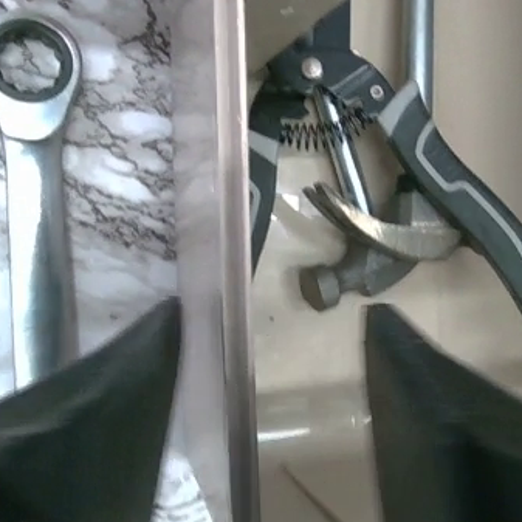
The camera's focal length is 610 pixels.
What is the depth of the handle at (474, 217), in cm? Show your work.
Actual span ≈ 1.6 cm
Edges: (460, 228), (497, 200)
Span in the image = √((497 − 460)² + (228 − 200)²) = 46 px
Distance from the camera = focal length × actual span / span in the image = 610 × 1.6 / 46 = 21.2 cm
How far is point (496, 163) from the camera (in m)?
0.279
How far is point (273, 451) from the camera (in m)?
0.235
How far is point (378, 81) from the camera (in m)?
0.217
